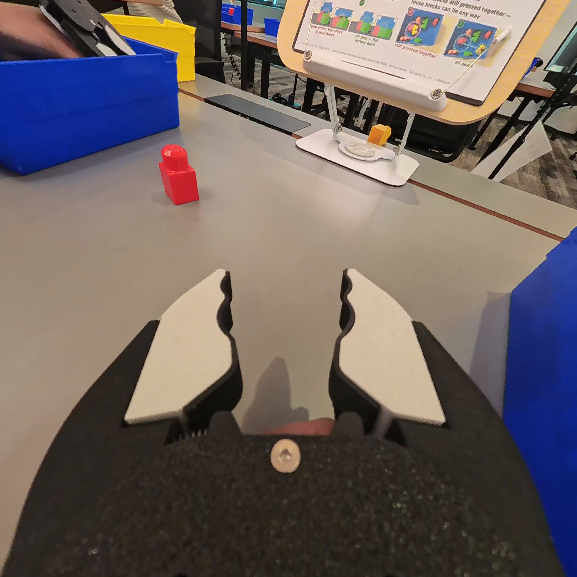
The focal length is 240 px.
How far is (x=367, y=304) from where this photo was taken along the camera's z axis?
9.8 centimetres

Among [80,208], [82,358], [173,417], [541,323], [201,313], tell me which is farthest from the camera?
[80,208]

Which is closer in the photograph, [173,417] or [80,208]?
[173,417]

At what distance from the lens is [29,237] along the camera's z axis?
23.2 centimetres

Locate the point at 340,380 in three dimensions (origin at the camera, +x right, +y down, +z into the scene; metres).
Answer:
(0.015, 0.027, 0.070)

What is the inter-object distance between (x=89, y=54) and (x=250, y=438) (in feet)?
1.635

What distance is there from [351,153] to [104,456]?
0.542 meters

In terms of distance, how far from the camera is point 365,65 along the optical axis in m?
0.341

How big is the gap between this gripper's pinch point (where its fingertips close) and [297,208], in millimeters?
216

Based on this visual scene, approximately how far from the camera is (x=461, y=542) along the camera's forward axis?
39 mm

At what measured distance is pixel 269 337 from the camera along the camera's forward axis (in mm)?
201

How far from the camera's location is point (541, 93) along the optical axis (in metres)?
1.395

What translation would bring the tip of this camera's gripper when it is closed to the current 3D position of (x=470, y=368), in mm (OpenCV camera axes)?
(158, 79, 66)

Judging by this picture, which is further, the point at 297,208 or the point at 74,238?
the point at 297,208

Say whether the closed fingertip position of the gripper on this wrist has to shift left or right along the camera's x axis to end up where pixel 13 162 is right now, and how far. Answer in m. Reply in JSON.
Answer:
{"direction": "left", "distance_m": 0.313}

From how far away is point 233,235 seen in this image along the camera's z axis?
27.8 cm

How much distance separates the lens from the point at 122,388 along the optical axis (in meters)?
0.066

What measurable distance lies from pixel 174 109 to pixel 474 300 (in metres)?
0.543

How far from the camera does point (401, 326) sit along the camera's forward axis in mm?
88

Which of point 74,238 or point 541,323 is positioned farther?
point 74,238

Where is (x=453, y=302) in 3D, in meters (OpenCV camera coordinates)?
(0.177, 0.015, 0.259)

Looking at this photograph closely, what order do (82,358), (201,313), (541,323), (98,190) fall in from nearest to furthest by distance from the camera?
1. (201,313)
2. (82,358)
3. (541,323)
4. (98,190)

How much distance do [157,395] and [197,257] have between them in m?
0.201

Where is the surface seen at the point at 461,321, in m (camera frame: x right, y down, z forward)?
(0.173, 0.033, 0.243)

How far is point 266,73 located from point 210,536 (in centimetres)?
331.4

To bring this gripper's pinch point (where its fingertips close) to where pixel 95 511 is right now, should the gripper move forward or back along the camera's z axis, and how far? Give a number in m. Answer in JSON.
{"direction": "back", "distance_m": 0.102}

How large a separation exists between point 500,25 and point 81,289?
532 mm
